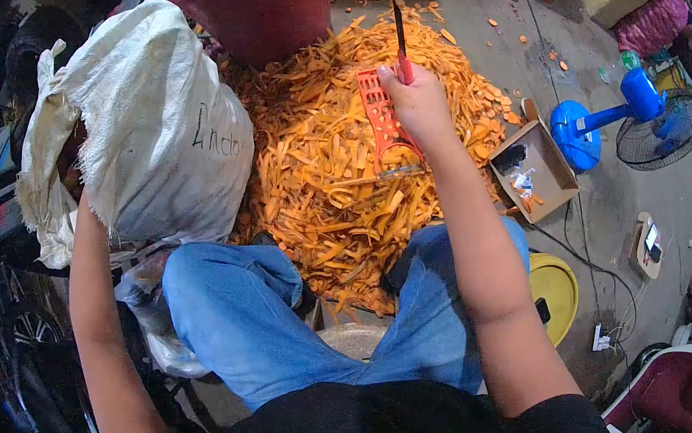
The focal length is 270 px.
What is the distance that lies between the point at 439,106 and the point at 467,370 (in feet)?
1.15

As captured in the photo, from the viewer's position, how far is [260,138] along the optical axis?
761 millimetres

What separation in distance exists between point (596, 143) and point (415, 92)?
3.570ft

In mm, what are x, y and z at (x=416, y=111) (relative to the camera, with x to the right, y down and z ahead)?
(64, -98, 229)

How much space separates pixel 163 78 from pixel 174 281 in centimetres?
30.6

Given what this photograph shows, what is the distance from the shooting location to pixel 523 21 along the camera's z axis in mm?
748

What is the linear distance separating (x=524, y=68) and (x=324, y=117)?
0.84 metres

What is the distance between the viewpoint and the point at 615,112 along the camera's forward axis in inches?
21.77

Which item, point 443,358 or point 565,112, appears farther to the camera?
point 565,112

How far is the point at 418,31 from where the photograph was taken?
2.310 feet

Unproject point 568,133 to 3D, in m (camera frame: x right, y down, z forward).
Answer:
(0.822, -0.306, 0.706)

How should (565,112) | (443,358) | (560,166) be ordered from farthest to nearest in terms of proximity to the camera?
(565,112), (560,166), (443,358)

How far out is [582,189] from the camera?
2.454 feet

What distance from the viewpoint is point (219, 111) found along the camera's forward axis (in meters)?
0.46

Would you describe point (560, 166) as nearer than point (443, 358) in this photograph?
No

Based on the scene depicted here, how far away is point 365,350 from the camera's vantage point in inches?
19.81

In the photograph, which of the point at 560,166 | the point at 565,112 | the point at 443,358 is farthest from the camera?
the point at 565,112

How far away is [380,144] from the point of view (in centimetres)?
27.1

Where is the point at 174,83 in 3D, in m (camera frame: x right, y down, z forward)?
(-0.262, -0.193, 0.305)

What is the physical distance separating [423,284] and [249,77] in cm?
79.7

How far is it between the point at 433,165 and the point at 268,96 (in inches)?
26.92

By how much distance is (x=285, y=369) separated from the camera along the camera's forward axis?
1.143 ft
